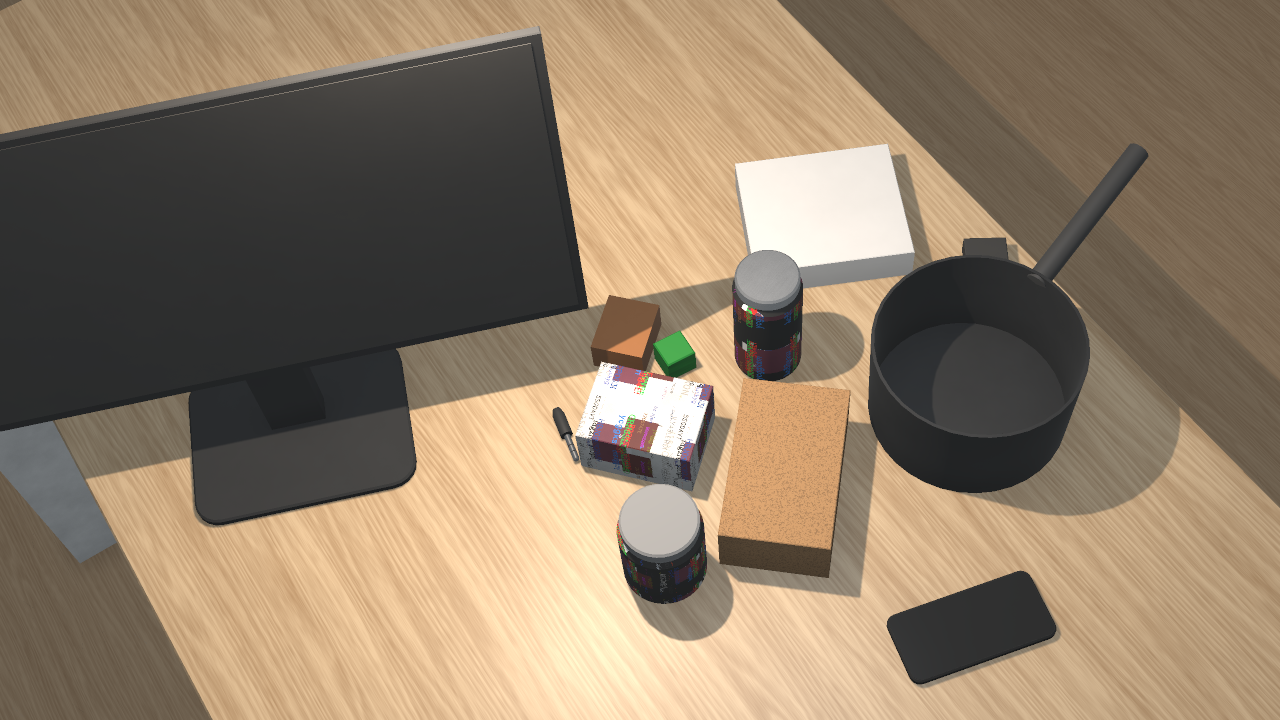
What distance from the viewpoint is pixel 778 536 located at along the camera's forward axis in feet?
4.851

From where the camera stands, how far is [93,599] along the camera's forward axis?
257.7 cm

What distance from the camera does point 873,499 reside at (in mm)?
1562

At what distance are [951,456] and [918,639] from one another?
0.556ft

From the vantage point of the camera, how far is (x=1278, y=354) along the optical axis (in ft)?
8.730

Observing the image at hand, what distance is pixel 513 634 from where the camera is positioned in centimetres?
151.5

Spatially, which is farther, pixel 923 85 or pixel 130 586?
pixel 923 85

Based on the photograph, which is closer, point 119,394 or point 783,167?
point 119,394

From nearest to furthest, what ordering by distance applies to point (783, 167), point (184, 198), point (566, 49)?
point (184, 198) < point (783, 167) < point (566, 49)

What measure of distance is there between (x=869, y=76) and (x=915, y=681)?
1777mm

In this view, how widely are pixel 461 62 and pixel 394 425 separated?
498 millimetres

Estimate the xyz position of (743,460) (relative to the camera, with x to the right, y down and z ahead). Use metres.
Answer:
(0.096, 0.094, 1.522)

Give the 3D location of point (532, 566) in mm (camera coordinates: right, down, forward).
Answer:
(-102, 196, 1550)

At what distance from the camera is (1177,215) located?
9.245 ft

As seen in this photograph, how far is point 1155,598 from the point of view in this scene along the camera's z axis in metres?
1.490

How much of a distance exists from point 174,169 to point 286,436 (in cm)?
42.2

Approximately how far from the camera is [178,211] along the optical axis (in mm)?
1318

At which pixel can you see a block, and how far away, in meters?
(626, 333), 1.638 meters
